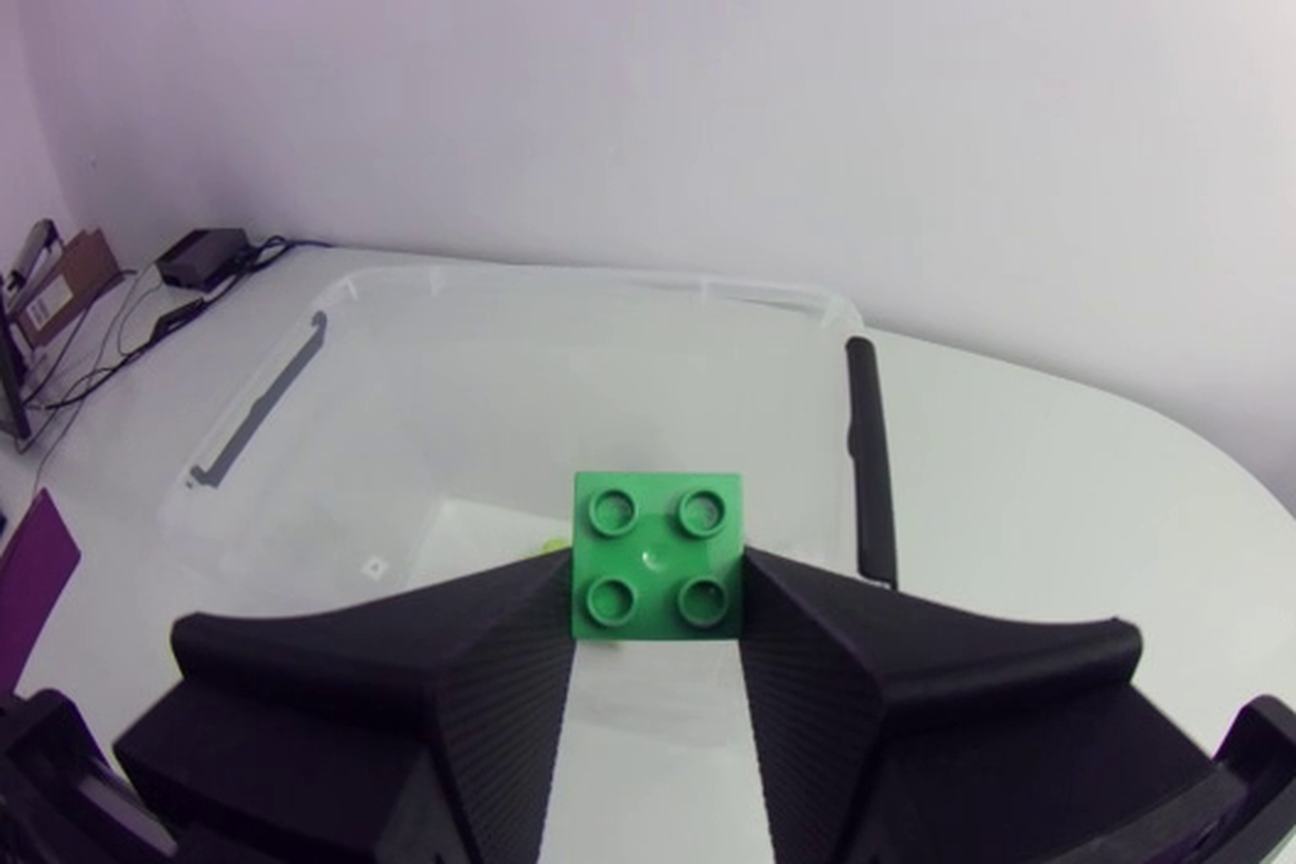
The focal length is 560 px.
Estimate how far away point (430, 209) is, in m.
0.601
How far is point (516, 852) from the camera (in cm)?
6.1
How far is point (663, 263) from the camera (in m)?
0.554
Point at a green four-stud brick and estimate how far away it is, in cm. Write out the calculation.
Location: (656, 553)
Edges: (573, 555), (742, 555)
Span in the image = 742 - 573 = 169 px
Physical span ≈ 3.0 cm
Distance from the camera = focal length · physical span / span in the image = 560 · 3.0 / 169 = 9.9 cm
